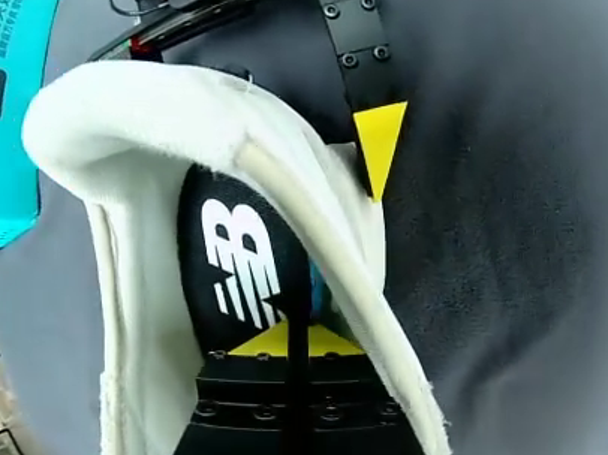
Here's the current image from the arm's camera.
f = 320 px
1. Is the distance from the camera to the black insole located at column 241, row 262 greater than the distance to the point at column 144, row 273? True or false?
true
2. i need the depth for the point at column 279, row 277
about 0.108 metres
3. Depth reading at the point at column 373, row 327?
about 0.067 metres
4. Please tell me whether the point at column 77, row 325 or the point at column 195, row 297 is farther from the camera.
the point at column 77, row 325
